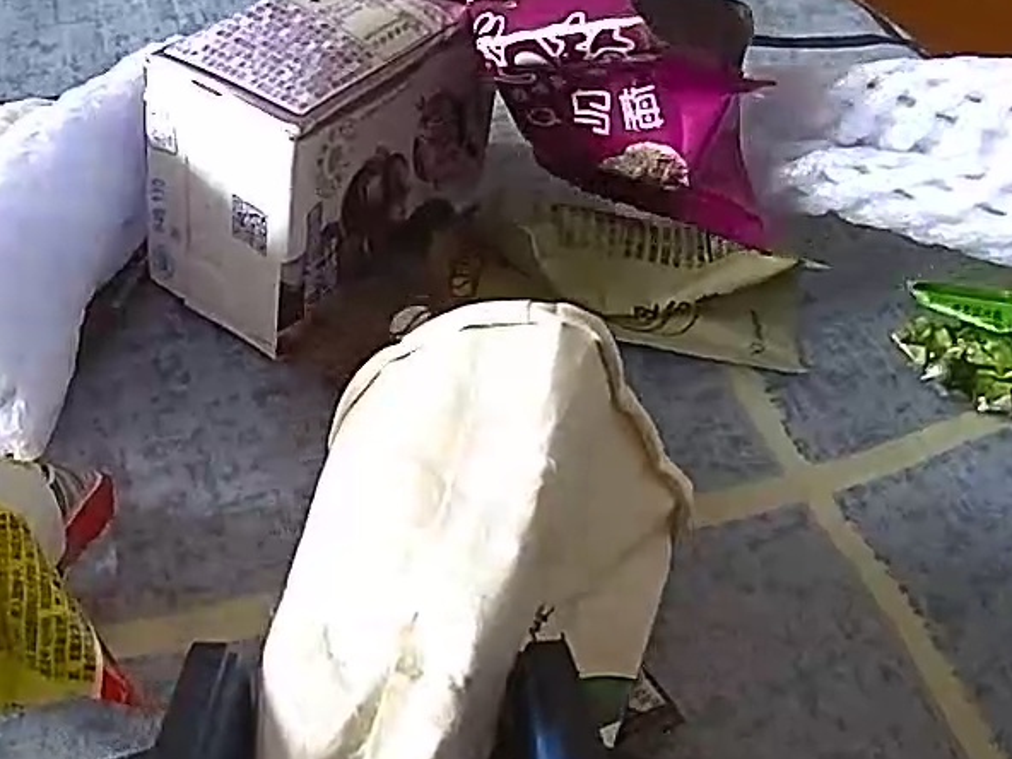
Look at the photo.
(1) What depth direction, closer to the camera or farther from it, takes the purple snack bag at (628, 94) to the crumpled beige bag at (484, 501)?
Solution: closer
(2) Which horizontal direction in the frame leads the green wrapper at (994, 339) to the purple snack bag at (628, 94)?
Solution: left
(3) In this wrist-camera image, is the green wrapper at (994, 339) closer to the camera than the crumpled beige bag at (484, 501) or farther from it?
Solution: farther
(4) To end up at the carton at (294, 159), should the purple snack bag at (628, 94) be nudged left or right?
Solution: left
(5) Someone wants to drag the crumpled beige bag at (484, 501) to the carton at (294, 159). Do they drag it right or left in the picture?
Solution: left
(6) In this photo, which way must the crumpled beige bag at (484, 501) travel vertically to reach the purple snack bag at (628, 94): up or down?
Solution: up
